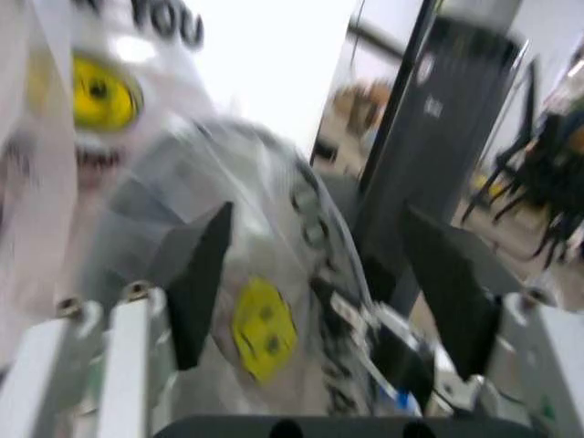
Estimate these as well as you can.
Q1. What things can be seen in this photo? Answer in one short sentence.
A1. Clear plastic bags with yellow smiley faces, a gripper's jaws, a dark upright object and some background clutter are in view.

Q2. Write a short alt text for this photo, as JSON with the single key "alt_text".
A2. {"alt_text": "A gripper's open jaws in front of see-through plastic bags printed with yellow smiley faces"}

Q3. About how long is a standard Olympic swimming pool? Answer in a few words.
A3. 50 metres long

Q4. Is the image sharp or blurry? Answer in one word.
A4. Blurry

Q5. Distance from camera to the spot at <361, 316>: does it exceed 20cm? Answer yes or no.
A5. Yes

